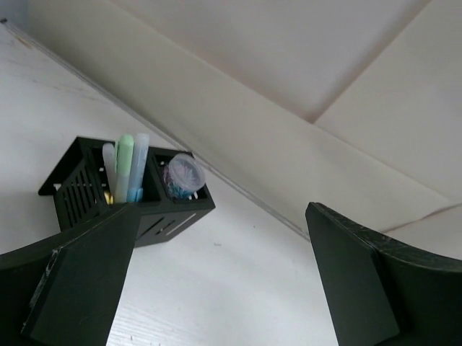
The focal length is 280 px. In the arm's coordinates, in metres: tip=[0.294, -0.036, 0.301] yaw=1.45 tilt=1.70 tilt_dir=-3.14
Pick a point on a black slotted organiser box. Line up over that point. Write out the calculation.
Black slotted organiser box: pixel (76, 183)
Going straight down, the gripper lands: below the picture
Error right in the picture ≈ -0.052 m
Error up in the picture ≈ 0.145 m
Picture right, in the arm's axes = (cos(yaw), sin(yaw)) = (cos(1.45), sin(1.45)) = (0.121, 0.993)
Picture up, in the arm's axes = (-sin(yaw), cos(yaw)) = (-0.993, 0.121)
Move = error right × picture right + error up × picture up = -0.052 × (0.121, 0.993) + 0.145 × (-0.993, 0.121) = (-0.150, -0.034) m
Goal = tip + move = (0.294, -0.036) + (-0.150, -0.034) = (0.144, -0.070) m
Distance to move = √((-0.150)² + (-0.034)²) = 0.154 m
Lined up before the move (within 0.02 m)? 0.154 ≥ 0.02, so no
